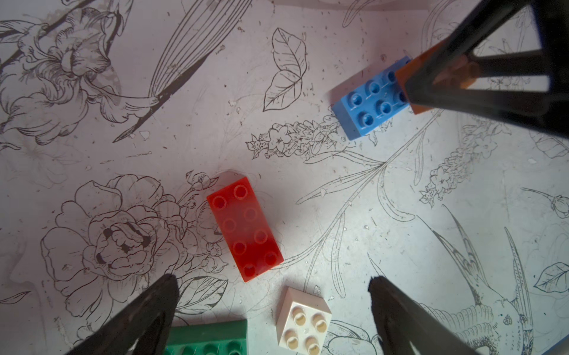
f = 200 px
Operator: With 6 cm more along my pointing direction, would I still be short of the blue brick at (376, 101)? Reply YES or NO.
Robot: YES
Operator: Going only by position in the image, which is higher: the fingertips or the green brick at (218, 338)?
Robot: The fingertips are higher in the image.
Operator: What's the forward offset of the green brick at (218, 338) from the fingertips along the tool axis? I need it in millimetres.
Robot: Roughly 16 mm.
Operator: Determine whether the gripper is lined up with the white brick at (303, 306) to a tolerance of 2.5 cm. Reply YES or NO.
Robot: NO
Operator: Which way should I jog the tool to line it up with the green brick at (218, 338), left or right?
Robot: I'd say left.
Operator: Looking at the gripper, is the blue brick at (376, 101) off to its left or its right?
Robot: Looks like right.
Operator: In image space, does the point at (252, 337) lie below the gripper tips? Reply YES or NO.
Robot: YES.
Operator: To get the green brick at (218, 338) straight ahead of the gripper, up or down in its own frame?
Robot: Move the gripper down.
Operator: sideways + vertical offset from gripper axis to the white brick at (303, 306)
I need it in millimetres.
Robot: Move 20 mm right and 58 mm down.
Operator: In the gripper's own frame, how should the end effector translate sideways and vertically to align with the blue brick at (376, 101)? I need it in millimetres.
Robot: It's 76 mm right and 66 mm up in the gripper's frame.
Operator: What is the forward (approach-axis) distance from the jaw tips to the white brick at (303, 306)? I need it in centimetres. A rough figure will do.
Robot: I'd say 3 cm.
